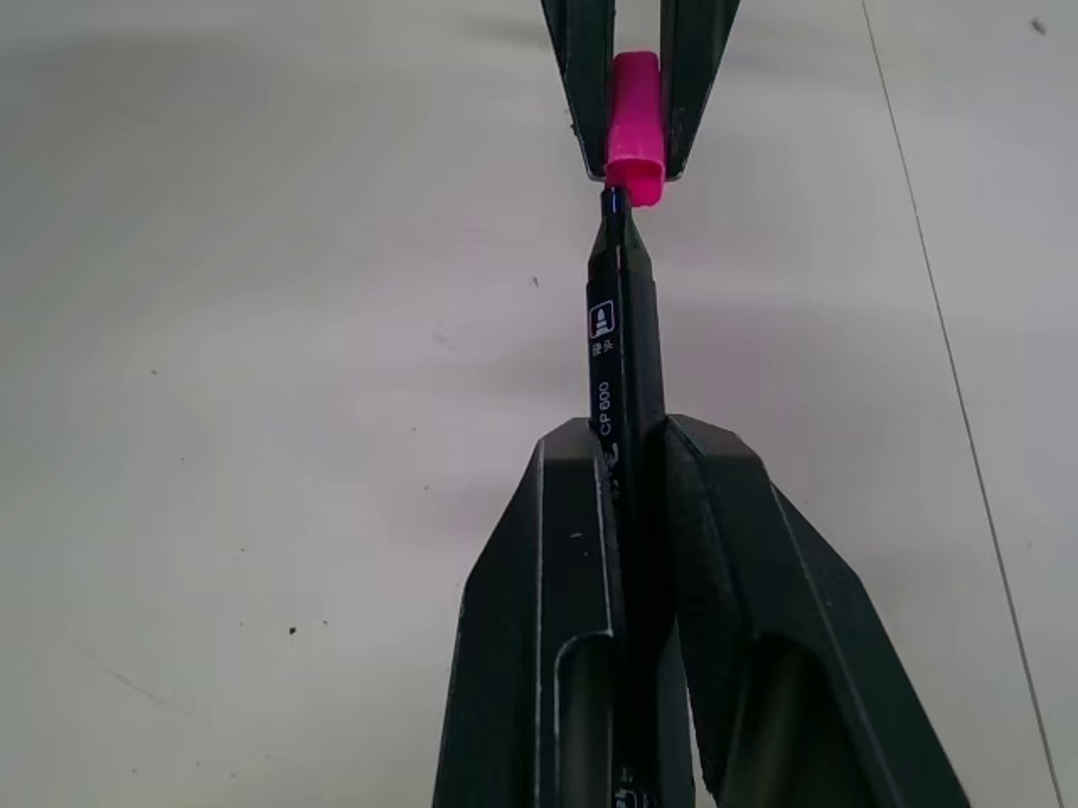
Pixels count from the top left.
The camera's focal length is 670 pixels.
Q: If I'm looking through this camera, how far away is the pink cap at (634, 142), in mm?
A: 116 mm
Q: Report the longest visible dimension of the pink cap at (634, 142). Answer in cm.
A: 2.9 cm
